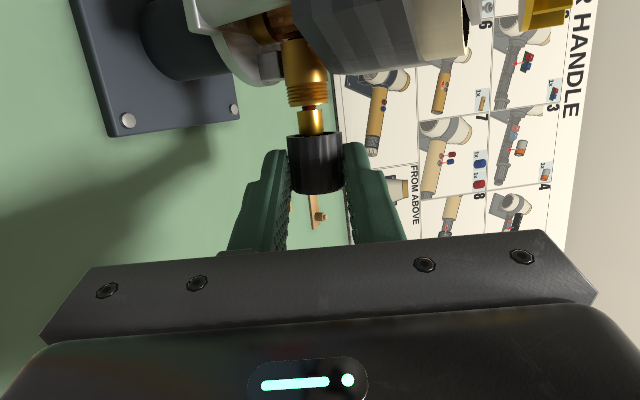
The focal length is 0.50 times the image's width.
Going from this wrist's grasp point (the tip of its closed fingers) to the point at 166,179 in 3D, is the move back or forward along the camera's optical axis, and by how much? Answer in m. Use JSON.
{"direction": "forward", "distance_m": 0.023}

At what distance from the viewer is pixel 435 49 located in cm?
11.4

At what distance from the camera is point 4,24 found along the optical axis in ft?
0.399

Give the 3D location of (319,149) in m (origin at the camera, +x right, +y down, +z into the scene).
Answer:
(0.000, -0.023, 0.146)

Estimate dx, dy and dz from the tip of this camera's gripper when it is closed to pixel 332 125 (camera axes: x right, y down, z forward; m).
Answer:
(0.016, -0.069, 0.218)

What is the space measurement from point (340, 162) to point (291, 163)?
0.023 meters

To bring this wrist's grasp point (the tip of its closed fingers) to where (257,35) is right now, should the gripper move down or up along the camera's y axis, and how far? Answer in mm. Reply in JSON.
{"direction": "up", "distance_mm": 55}

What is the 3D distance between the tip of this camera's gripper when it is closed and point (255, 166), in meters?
0.106

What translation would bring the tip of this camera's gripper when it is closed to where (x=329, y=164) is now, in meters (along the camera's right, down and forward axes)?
(0.006, 0.002, -0.014)

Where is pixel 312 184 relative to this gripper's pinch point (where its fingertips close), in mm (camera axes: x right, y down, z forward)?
(-2, 11, -12)

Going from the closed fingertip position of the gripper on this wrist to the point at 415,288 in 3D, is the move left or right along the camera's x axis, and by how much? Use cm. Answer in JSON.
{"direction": "right", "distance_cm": 2.1}

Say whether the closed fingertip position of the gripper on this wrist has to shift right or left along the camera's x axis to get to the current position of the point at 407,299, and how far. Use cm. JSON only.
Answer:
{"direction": "right", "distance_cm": 1.9}

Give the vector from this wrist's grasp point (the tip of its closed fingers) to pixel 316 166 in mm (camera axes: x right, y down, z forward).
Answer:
(0, 3, -14)

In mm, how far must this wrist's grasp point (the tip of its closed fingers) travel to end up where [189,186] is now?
87

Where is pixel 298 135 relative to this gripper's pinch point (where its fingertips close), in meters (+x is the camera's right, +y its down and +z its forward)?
(-0.009, -0.014, 0.001)

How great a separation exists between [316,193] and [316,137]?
0.026 metres

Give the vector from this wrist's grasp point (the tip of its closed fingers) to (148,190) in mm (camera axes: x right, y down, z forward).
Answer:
(-91, 13, 13)

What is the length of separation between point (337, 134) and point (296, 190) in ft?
0.107

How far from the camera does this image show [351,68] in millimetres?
123

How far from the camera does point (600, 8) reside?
0.432 m
